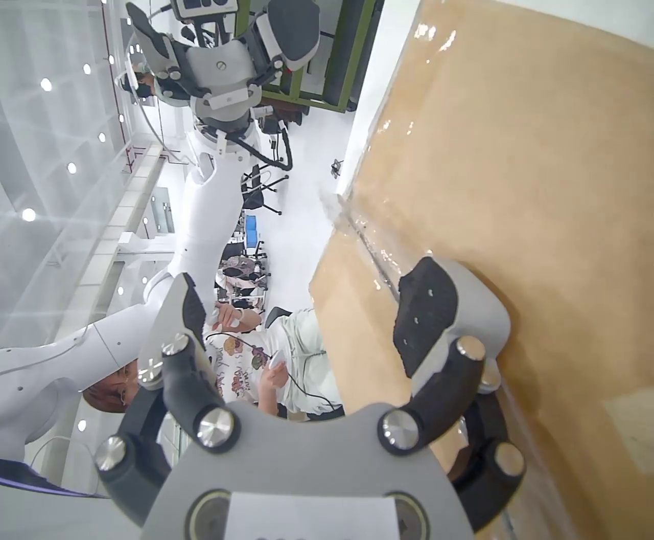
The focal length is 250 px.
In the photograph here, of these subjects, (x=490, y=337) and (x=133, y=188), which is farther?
(x=133, y=188)

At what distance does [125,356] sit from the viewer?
39.2 centimetres

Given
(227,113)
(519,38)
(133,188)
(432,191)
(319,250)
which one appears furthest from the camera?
(133,188)

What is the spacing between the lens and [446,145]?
97 millimetres

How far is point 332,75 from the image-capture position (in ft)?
4.69

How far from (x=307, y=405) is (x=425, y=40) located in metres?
1.01

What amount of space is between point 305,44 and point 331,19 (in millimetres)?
1586

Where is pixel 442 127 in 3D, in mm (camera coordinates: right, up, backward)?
(53, 55, -97)

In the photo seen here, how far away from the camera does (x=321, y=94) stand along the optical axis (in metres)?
1.54

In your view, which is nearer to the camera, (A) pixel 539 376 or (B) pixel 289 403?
(A) pixel 539 376

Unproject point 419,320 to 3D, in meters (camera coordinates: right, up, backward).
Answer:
(0.038, -0.022, -0.088)

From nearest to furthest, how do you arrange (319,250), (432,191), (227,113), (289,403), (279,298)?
1. (432,191)
2. (227,113)
3. (289,403)
4. (319,250)
5. (279,298)

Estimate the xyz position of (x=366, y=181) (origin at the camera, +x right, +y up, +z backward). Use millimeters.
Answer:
(31, 50, -154)

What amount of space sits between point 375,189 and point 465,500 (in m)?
0.14

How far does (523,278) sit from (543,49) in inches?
2.69

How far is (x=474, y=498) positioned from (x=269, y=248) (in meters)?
4.00

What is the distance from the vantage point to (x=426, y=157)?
0.11 meters

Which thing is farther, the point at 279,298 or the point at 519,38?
the point at 279,298

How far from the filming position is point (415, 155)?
113 mm

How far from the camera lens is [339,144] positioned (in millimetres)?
1758

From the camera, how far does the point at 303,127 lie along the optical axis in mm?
2419

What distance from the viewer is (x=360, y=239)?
0.538 ft

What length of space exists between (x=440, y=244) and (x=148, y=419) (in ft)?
0.40
